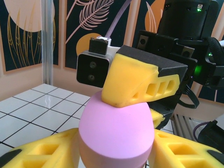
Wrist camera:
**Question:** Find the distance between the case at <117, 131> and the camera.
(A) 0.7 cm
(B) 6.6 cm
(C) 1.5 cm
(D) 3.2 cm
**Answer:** (B)

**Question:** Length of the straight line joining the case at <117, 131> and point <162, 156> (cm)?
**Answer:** 2.3 cm

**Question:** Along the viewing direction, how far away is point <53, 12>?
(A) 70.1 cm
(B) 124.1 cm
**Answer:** (A)

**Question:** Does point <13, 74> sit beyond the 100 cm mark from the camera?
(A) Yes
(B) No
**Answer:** (B)

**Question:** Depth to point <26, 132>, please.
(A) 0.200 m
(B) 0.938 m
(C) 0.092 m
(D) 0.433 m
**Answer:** (D)

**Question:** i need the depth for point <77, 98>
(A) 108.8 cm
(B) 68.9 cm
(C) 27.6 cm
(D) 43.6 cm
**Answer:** (B)

